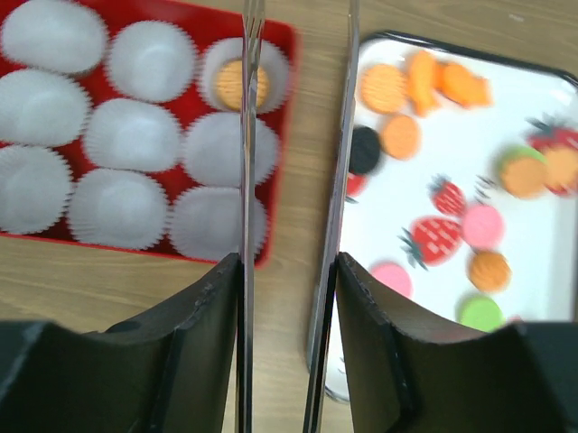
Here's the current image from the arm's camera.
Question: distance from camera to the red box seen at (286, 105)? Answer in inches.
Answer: Approx. 12.2 inches

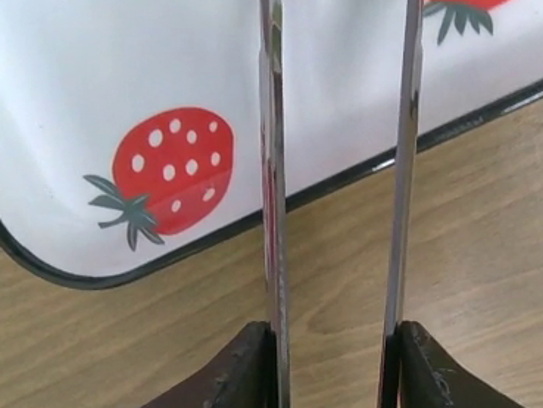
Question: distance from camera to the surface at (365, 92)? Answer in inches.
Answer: Approx. 8.3 inches

